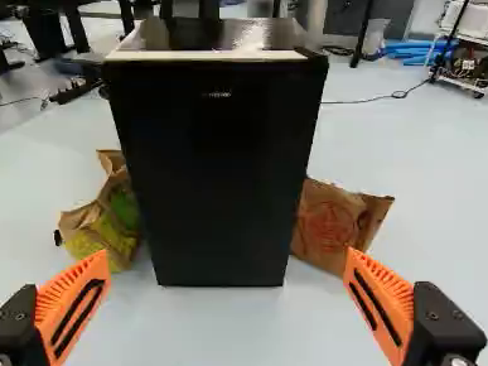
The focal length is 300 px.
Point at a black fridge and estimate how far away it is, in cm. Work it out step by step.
Location: (212, 160)
Edges: (124, 152), (309, 152)
Span in pixels = 309 − 124 = 185 px
Physical span ≈ 44.2 cm
Depth = focal length × physical span / span in pixels = 300 × 44.2 / 185 = 71.7 cm
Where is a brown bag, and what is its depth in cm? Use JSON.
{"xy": [328, 229], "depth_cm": 108.9}
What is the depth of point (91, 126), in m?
2.020
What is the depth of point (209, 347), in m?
0.938
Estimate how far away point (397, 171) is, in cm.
161.6
